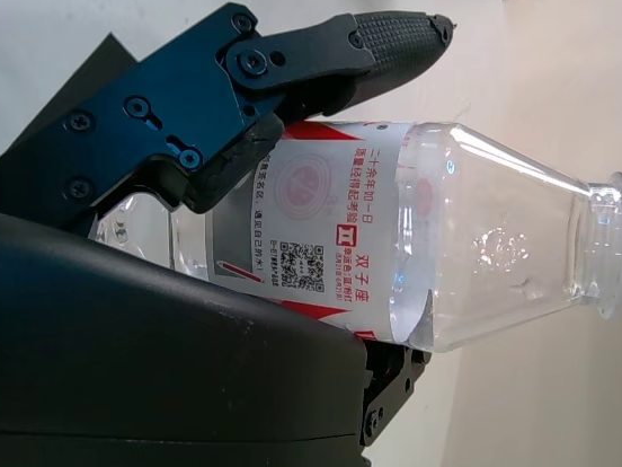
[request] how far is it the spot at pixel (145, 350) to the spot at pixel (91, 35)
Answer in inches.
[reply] 6.7 inches
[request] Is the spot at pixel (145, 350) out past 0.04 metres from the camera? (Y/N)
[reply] Y
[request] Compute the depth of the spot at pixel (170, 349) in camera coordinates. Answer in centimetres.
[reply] 6.0 centimetres
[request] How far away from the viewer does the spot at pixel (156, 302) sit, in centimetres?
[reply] 5.9 centimetres
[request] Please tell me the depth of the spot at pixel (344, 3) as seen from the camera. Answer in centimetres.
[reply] 33.6 centimetres
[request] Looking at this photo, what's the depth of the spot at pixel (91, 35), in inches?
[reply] 7.1 inches
